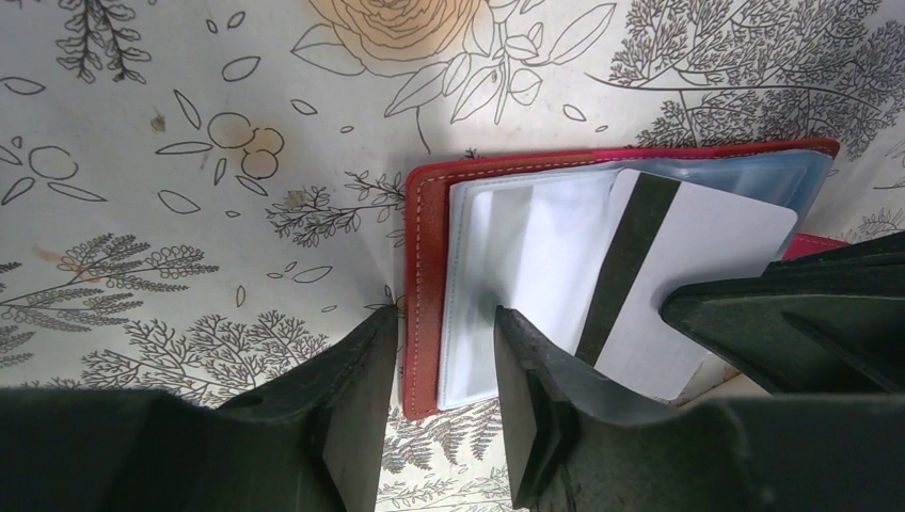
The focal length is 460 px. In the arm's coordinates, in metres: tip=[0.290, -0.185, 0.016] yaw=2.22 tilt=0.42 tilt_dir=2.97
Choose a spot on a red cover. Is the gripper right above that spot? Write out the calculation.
Red cover: pixel (431, 178)
Going straight down, the gripper lands at: (447, 318)
Gap right in the image ≈ -0.004 m
Gap up in the image ≈ 0.049 m
Image right, in the arm's axes = (cos(yaw), sin(yaw)) = (cos(2.22), sin(2.22)) = (-0.605, 0.797)
Image up, in the arm's axes = (-sin(yaw), cos(yaw)) = (-0.797, -0.605)
Move = gap right × image right + gap up × image up = -0.004 × (-0.605, 0.797) + 0.049 × (-0.797, -0.605) = (-0.037, -0.033) m
Target = tip + move = (0.290, -0.185) + (-0.037, -0.033) = (0.253, -0.218) m
Distance to move = √((-0.037)² + (-0.033)²) = 0.050 m
Lined up (within 0.02 m)? 0.050 ≥ 0.02, so no
